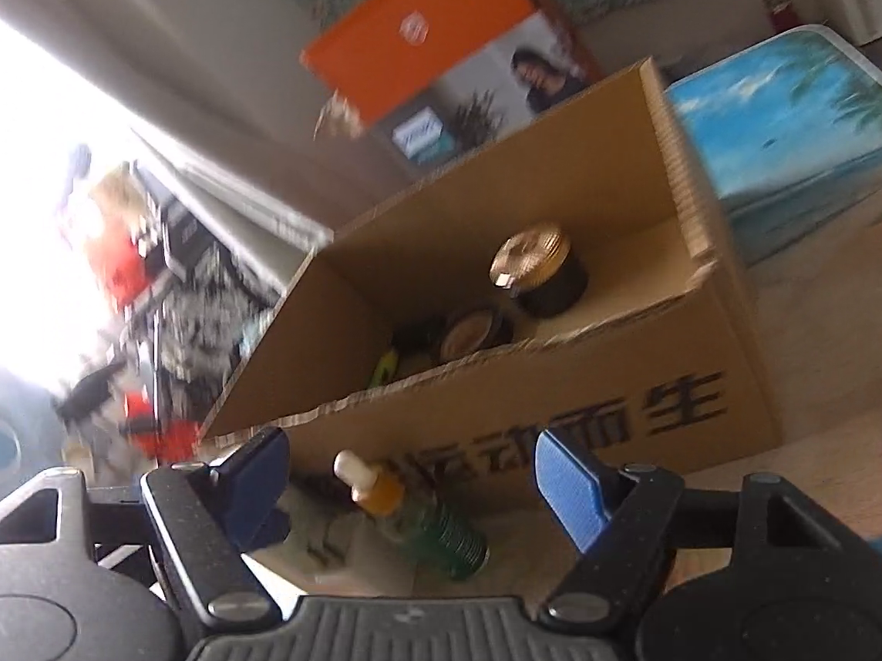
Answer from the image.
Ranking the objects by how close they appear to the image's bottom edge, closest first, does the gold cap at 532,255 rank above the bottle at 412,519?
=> No.
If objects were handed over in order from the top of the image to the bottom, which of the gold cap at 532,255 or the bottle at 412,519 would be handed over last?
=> The bottle.
